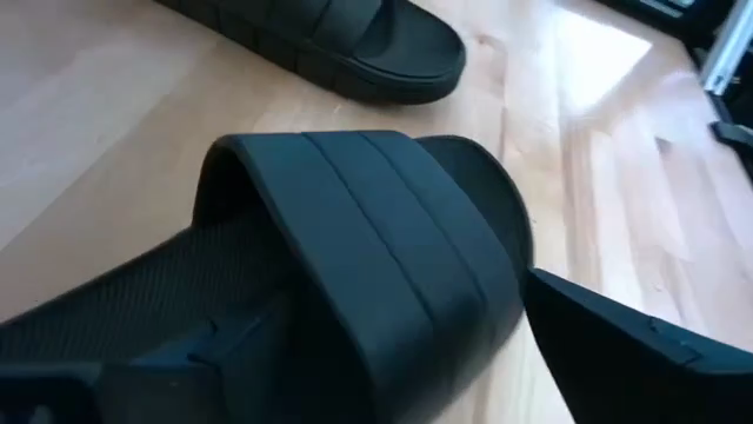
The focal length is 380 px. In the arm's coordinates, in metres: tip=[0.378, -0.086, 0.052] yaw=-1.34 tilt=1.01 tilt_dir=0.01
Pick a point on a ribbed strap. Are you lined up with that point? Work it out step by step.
Ribbed strap: at (377, 249)
Where the gripper would land, going straight down: (414, 282)
Offset right in the picture ≈ -0.013 m
Offset up in the picture ≈ 0.007 m
Picture right, in the arm's axes = (cos(yaw), sin(yaw)) = (cos(-1.34), sin(-1.34)) = (0.229, -0.973)
Picture up, in the arm's axes = (-sin(yaw), cos(yaw)) = (0.973, 0.229)
Move = offset right * picture right + offset up * picture up = -0.013 * (0.229, -0.973) + 0.007 * (0.973, 0.229) = (0.004, 0.014) m
Target = tip + move = (0.378, -0.086) + (0.004, 0.014) = (0.382, -0.072) m
Distance to move = sqrt(0.004^2 + 0.014^2) = 0.015 m
Lined up (within 0.02 m)? 0.015 < 0.02, so yes
